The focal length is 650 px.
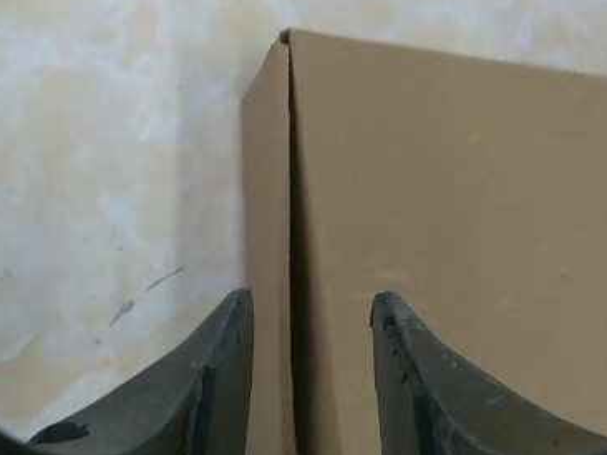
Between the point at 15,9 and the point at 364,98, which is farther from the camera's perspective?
the point at 15,9

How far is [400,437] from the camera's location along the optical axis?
3.82 inches

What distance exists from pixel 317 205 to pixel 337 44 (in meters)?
0.073

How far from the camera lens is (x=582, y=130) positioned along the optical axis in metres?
0.288

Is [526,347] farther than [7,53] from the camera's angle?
No

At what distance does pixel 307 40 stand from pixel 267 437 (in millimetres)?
152

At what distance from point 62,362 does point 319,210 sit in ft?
0.403

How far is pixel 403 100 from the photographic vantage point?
261mm

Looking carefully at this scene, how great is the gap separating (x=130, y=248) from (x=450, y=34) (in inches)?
8.40

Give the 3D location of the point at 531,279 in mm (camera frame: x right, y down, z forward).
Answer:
(88, 20, 249)

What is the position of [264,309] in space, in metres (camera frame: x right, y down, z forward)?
(-0.015, 0.031, 0.248)

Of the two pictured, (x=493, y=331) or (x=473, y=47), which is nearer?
(x=493, y=331)

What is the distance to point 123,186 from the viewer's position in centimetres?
28.5

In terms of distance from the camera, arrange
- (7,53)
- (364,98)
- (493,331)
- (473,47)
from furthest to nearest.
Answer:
1. (473,47)
2. (7,53)
3. (364,98)
4. (493,331)

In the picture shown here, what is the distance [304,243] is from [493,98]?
0.368 feet

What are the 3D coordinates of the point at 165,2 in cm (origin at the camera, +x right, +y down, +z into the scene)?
(-6.6, -10.8, 31.0)

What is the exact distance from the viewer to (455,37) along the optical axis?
364 mm

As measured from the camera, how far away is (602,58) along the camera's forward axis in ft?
1.306

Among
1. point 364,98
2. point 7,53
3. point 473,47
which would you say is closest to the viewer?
point 364,98

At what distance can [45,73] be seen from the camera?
0.284 meters

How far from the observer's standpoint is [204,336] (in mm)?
113

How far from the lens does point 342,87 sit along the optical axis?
0.835 ft

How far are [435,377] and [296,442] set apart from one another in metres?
0.140
